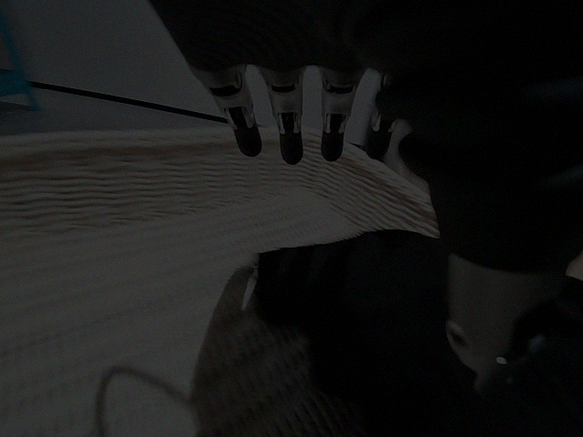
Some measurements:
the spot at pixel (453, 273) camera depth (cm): 6.8
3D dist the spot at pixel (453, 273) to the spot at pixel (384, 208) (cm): 25.5
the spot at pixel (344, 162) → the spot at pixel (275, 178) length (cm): 8.5
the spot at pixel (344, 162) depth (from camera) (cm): 33.8
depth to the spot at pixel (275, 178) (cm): 34.1
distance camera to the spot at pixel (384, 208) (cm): 31.3
